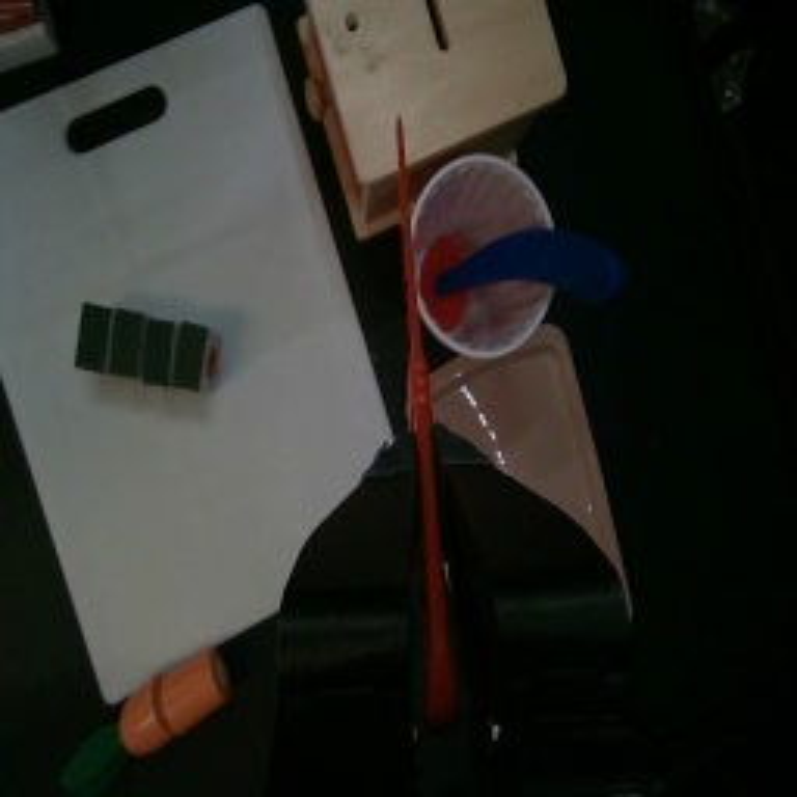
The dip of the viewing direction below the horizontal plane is 83 deg.
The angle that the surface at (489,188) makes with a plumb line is 8 deg.
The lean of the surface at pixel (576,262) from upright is 28 deg.
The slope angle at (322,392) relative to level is 0 deg.
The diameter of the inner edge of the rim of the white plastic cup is 0.093 meters.
